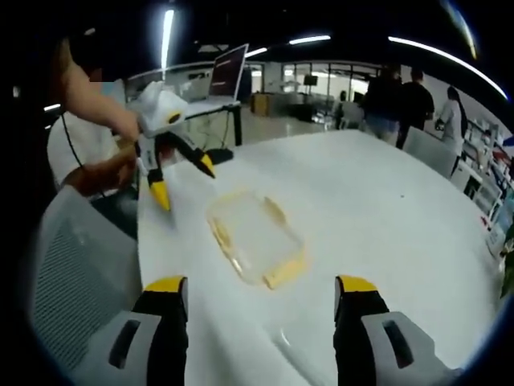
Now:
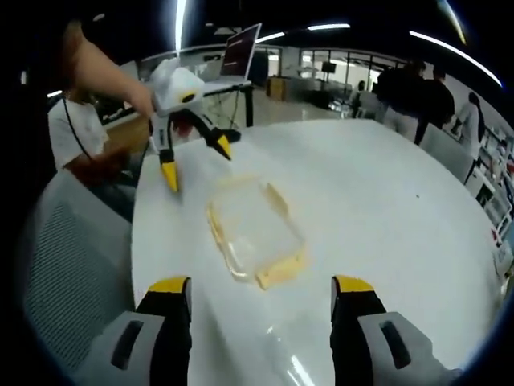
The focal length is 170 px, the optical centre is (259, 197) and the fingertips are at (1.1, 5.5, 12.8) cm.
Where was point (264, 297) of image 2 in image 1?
[272, 296]
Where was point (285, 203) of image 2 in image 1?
[282, 213]
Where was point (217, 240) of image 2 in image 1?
[223, 248]
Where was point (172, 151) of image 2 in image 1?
[160, 171]
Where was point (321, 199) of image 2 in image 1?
[314, 207]
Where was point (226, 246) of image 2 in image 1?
[232, 253]
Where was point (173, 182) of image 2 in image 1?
[165, 200]
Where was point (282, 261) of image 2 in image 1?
[286, 264]
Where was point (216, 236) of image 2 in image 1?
[222, 245]
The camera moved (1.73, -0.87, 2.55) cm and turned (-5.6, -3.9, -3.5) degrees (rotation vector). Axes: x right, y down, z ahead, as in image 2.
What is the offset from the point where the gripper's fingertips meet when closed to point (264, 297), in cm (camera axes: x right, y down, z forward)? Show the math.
Same point in image 1: (272, 296)
Lens distortion: noticeable, but triangulation still works here
Without the rotation = (272, 296) rotated by (5.6, 3.9, 3.5) degrees = (277, 276)
Parallax in y = 276 − 297 = -21 px
Pixels from centre = 276 − 197 = 79 px
Depth = (focal length × move down − pixels from centre × move ahead) ÷ parallax = (170 × (-0.87) − 79 × 2.55) ÷ (-21) = (-147.9 − 201.45) ÷ (-21) = -349.35 ÷ (-21) = 16.6 cm
Right of the camera ≈ 0.6 cm
Down from the camera ≈ 11.2 cm
Offset = (right, down, depth) − fingertips = (0.6, 11.2, 16.6) − (1.1, 5.5, 12.8) = (-0.5, 5.7, 3.8) cm
Is that point where the fingertips would close? no
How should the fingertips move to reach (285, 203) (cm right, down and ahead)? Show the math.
Same point in image 1: (282, 213)
Lens distortion: small
Without the rotation = (282, 213) rotated by (5.6, 3.9, 3.5) degrees = (293, 198)
Parallax in x = 293 − 285 = 8 px, too small to triangulate
Depth ≈ 25.0 cm
Right of the camera = (x − centre x) × depth ÷ focal length = (285 − 259) × 25.0 ÷ 170 = 3.8 cm
Down from the camera = (y − centre y) × depth ÷ focal length = (203 − 197) × 25.0 ÷ 170 = 0.9 cm
Offset = (right, down, depth) − fingertips = (3.8, 0.9, 25.0) − (1.1, 5.5, 12.8) = (2.7, -4.6, 12.2) cm
Is that point where the fingertips would close? no
